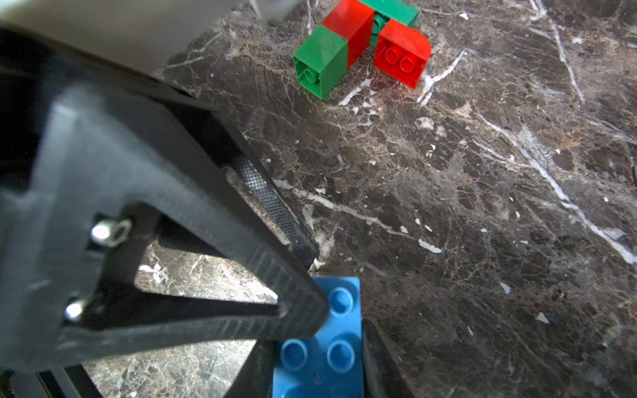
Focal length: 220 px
<question>Range to the red brick at (402, 57)? Answer in a sentence.</question>
<answer>The image puts the red brick at (402, 57) at a depth of 19.3 cm.</answer>
<question>Say the depth of the green brick at (320, 65). Answer in a sentence.</question>
<answer>The camera is separated from the green brick at (320, 65) by 18.7 cm.</answer>
<question>how far away is the spot at (503, 377) from the camera in this shot
Answer in a sentence.</question>
<answer>From where the picture was taken, the spot at (503, 377) is about 15.3 cm away.</answer>
<question>Camera-to-spot at (340, 176) range? Answer in a sentence.</question>
<answer>Along the camera's viewing axis, the spot at (340, 176) is 19.7 cm out.</answer>
<question>Of the spot at (526, 196) and the spot at (257, 64), which lies nearer to the camera? Answer in a sentence.</question>
<answer>For the spot at (526, 196) versus the spot at (257, 64), closer to the camera is the spot at (526, 196).</answer>
<question>Is it the case that the spot at (496, 250) lies farther from the camera than the spot at (106, 312)?</question>
<answer>Yep.</answer>
